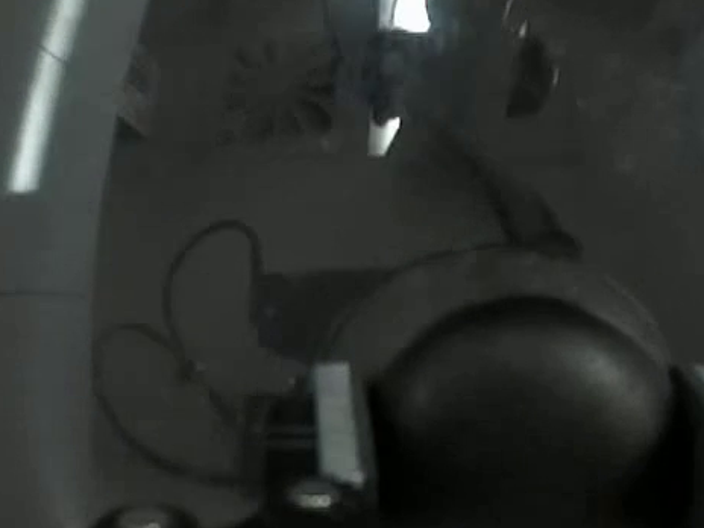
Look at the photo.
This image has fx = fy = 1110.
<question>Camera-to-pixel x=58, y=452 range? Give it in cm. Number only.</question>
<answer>22.0</answer>
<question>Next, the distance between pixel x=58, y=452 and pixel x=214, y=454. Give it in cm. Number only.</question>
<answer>3.2</answer>
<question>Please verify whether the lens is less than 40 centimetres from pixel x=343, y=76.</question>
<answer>yes</answer>
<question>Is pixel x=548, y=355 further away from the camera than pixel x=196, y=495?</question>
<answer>no</answer>
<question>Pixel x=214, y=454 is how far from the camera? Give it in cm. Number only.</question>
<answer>21.7</answer>
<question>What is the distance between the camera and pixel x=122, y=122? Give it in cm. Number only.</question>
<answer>22.1</answer>
